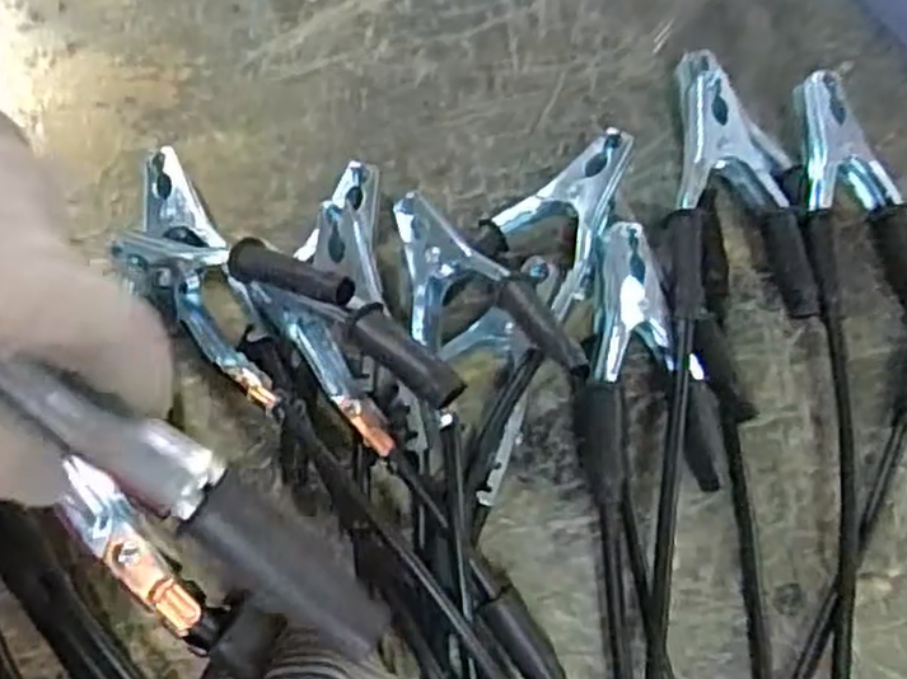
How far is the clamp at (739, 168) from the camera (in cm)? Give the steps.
Endpoints: (684, 54), (811, 316)
Actual span: about 16.6 cm
Apparent span = sqrt((811 - 684)^2 + (316 - 54)^2) = 291 px
Focal length: about 900 px
Depth = focal length * actual span / apparent span = 900 * 16.6 / 291 = 51.3 cm
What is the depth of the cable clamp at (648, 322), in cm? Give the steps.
Endpoints: (616, 220), (616, 499)
Actual span: about 15.1 cm
Apparent span = 499 - 220 = 279 px
Depth = focal length * actual span / apparent span = 900 * 15.1 / 279 = 48.7 cm
